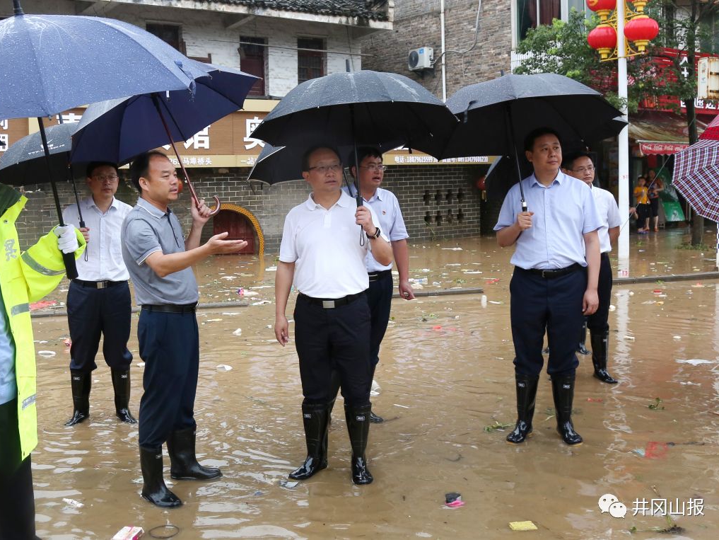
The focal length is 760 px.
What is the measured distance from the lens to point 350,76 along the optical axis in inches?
173

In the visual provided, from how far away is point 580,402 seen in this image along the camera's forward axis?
5818mm

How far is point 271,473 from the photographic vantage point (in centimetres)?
459

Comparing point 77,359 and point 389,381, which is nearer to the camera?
point 77,359

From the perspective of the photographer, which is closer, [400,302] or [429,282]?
[400,302]

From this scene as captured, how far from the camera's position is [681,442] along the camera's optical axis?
485 centimetres

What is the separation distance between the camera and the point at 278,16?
59.0 feet

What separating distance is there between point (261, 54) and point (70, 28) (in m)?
16.3

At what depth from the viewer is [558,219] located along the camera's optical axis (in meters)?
4.88

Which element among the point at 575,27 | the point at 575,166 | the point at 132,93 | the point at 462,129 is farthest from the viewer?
the point at 575,27

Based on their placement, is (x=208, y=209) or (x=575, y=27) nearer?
(x=208, y=209)

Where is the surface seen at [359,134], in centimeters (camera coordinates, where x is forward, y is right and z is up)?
(512, 0, 92)

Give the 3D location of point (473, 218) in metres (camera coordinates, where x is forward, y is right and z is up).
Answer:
(22.23, 3.35, 1.52)

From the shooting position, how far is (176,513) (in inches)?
159

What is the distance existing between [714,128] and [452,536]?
320cm

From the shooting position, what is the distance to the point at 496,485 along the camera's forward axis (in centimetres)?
429

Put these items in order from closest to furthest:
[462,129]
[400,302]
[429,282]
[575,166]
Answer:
[462,129], [575,166], [400,302], [429,282]

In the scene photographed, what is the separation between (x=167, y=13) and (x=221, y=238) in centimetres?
1536

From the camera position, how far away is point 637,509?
3893 mm

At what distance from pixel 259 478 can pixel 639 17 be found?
43.7 feet

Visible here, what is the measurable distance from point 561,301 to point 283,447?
2068mm

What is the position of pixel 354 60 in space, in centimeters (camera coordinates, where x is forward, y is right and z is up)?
(2034, -13, 564)

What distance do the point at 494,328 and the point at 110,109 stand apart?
5490 millimetres
